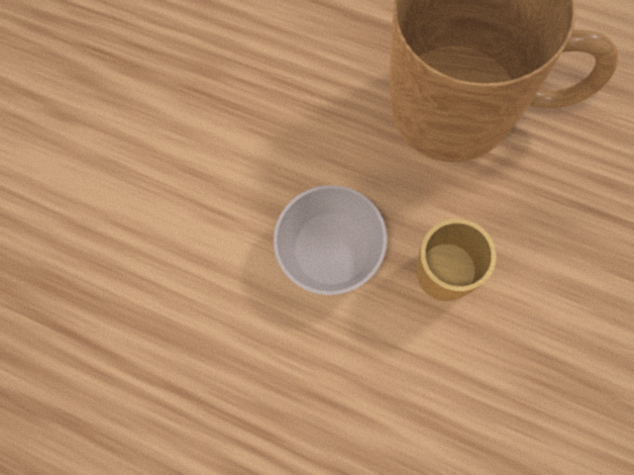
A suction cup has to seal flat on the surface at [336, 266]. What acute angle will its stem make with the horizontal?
Approx. 90 degrees.
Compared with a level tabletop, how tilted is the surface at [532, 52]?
Approx. 88 degrees.
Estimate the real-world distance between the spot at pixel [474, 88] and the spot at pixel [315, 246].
Approx. 125 mm.
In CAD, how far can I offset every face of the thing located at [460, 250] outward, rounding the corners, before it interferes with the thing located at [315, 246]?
Approx. 17 mm.
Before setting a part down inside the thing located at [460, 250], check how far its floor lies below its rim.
Approx. 37 mm.
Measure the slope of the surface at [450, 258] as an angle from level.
Approx. 0 degrees.
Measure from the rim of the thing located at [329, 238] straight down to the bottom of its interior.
Approx. 21 mm.
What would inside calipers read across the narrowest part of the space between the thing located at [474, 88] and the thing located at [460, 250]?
Approx. 46 mm.
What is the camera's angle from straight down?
Approx. 16 degrees.
